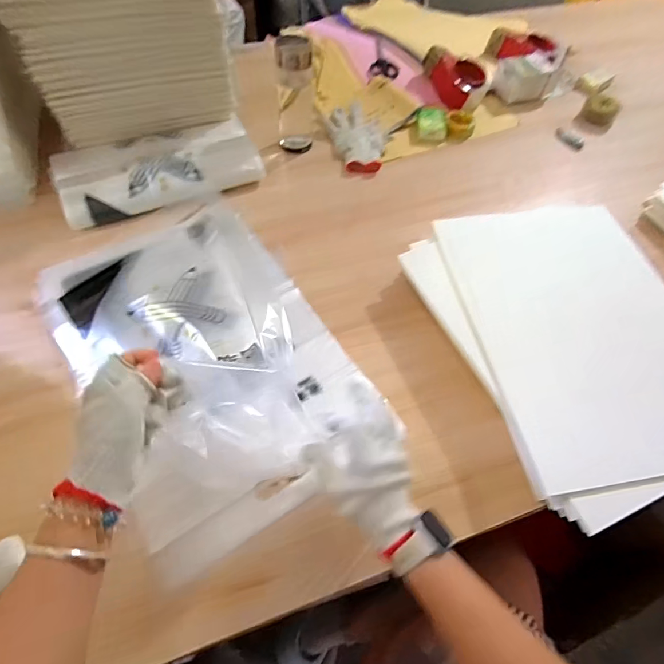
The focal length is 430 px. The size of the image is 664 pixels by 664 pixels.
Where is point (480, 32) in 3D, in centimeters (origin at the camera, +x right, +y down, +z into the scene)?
(41.8, -84.1, 121.6)

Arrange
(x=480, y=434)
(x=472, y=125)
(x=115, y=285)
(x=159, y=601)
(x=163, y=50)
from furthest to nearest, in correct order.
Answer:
(x=472, y=125) → (x=163, y=50) → (x=115, y=285) → (x=480, y=434) → (x=159, y=601)

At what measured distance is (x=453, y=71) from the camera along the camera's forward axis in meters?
0.966

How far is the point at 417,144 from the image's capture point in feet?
3.046

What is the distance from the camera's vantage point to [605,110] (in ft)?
3.122

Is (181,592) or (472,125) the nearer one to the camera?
(181,592)

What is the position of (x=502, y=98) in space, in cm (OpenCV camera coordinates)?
(40.0, -54.7, 101.2)

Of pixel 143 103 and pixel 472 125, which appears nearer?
pixel 143 103

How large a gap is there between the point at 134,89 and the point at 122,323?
1.522ft

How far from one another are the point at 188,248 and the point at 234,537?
1.408 feet

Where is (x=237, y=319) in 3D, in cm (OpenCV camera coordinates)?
(-13.1, -1.7, 60.1)

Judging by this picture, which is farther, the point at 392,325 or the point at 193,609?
the point at 392,325

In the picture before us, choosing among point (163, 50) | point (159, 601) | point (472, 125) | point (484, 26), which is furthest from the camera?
point (484, 26)

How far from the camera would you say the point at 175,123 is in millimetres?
863

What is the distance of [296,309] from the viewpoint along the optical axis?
64.4 centimetres

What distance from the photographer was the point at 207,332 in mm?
573

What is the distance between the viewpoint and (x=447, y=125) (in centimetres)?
91.9

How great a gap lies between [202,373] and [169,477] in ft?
0.409

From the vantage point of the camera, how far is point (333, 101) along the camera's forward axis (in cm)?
97.1

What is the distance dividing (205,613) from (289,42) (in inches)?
33.11

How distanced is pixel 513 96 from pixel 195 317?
0.896 meters

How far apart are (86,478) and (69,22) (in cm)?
70.3

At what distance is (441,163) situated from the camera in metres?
0.894
